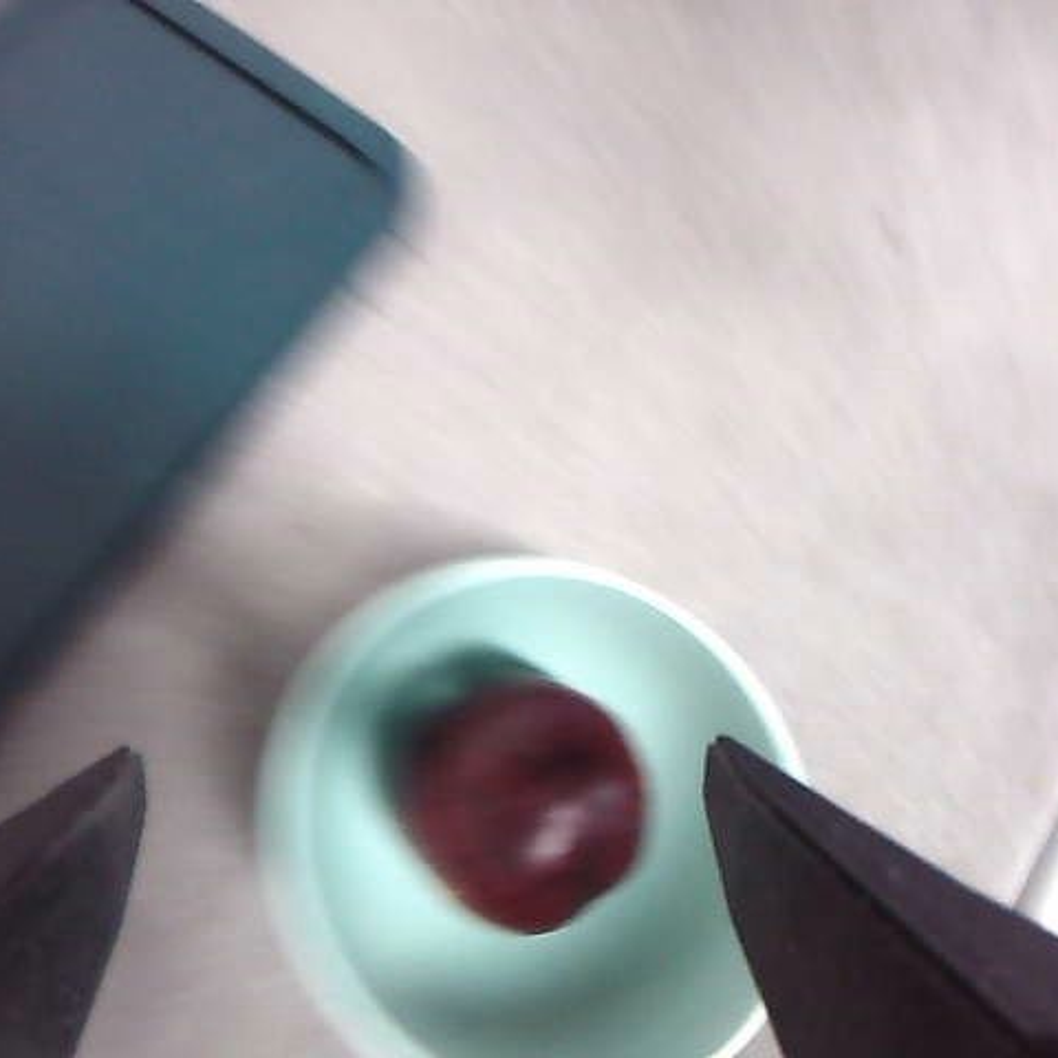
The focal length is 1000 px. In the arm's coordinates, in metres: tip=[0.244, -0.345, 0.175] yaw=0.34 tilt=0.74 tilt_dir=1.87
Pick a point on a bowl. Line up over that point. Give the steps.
Bowl: pixel (452, 981)
Where the gripper would land: (413, 852)
Gap right in the image: about 0.011 m
Gap up in the image: about -0.029 m
Image right, in the arm's axes = (cos(yaw), sin(yaw)) = (cos(0.34), sin(0.34)) = (0.943, 0.333)
Image up, in the arm's axes = (-sin(yaw), cos(yaw)) = (-0.333, 0.943)
Move = gap right * image right + gap up * image up = 0.011 * (0.943, 0.333) + (-0.029) * (-0.333, 0.943) = (0.020, -0.024) m
New position = tip + move = (0.244, -0.345) + (0.020, -0.024) = (0.264, -0.369) m
Length of the move = sqrt(0.020^2 + (-0.024)^2) = 0.031 m
Lined up before the move (within 0.02 m)? 0.031 >= 0.02, so no
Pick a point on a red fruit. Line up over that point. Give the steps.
Red fruit: pixel (523, 783)
Where the gripper would land: (413, 852)
Gap right in the image: about 0.025 m
Gap up in the image: about 0.013 m
Image right, in the arm's axes = (cos(yaw), sin(yaw)) = (cos(0.34), sin(0.34)) = (0.943, 0.333)
Image up, in the arm's axes = (-sin(yaw), cos(yaw)) = (-0.333, 0.943)
Move = gap right * image right + gap up * image up = 0.025 * (0.943, 0.333) + 0.013 * (-0.333, 0.943) = (0.019, 0.021) m
New position = tip + move = (0.244, -0.345) + (0.019, 0.021) = (0.263, -0.324) m
Length of the move = sqrt(0.019^2 + 0.021^2) = 0.028 m
Lined up before the move (within 0.02 m)? 0.028 >= 0.02, so no
